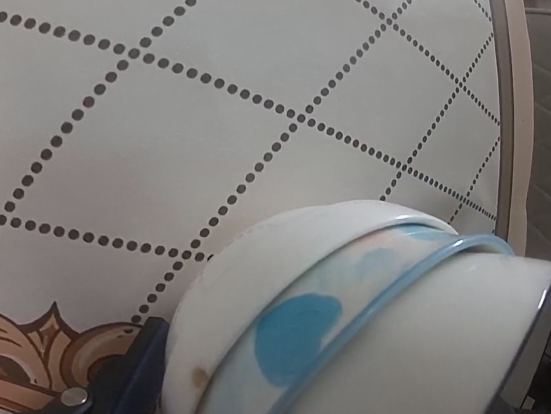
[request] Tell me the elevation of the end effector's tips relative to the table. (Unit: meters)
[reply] 0.015 metres.
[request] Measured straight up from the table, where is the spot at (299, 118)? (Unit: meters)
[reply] 0.000 metres.
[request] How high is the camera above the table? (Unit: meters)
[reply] 0.113 metres.
